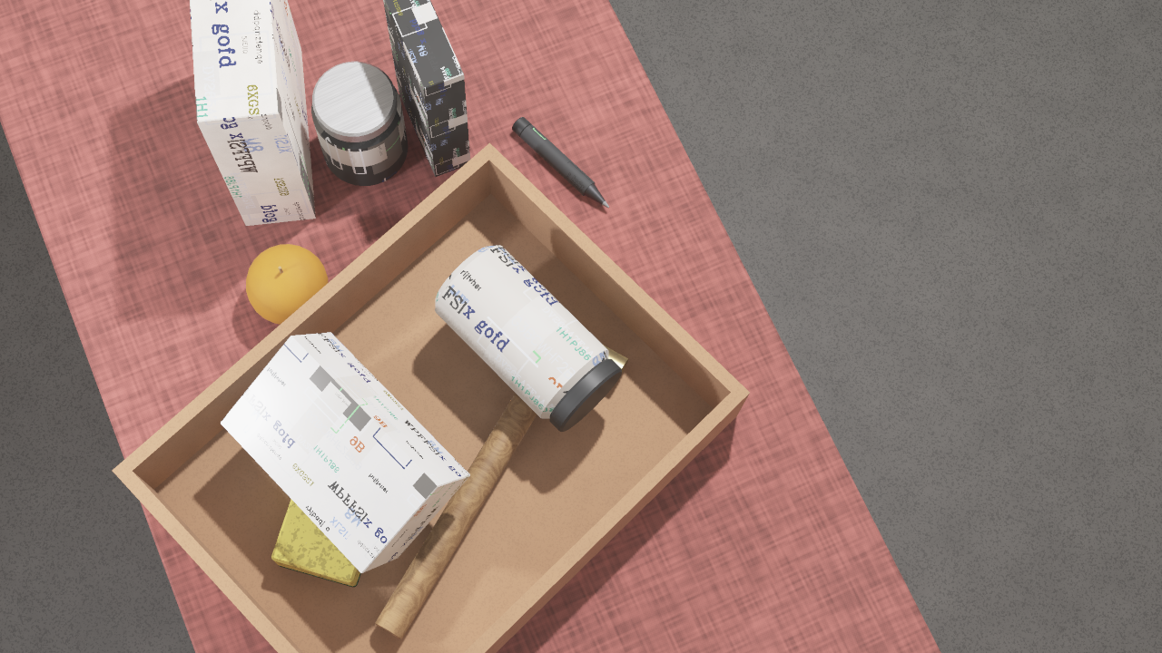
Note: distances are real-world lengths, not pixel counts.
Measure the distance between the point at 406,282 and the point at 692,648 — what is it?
0.390m

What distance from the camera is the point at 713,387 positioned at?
1211 mm

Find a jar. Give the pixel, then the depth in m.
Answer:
[526, 336], 1.165 m

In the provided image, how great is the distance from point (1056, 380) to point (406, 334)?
1.000m

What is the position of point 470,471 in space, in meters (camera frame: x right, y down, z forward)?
(-0.089, 0.117, 1.209)

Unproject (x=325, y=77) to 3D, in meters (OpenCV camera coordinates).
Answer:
(-0.210, -0.205, 1.226)

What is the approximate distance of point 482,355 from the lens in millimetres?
1192

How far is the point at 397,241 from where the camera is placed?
1.217m

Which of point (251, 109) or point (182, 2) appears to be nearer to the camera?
point (251, 109)

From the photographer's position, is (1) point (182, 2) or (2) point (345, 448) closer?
(2) point (345, 448)

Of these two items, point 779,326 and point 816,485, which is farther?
point 779,326

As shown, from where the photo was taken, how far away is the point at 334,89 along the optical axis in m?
1.223

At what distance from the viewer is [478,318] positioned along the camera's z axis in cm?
117.5

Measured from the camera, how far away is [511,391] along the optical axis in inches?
49.35

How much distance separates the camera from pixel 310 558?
1172 millimetres

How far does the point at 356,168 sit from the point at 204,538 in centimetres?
33.2

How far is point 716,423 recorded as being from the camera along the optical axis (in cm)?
117.7

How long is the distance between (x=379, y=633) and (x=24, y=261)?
38.05 inches
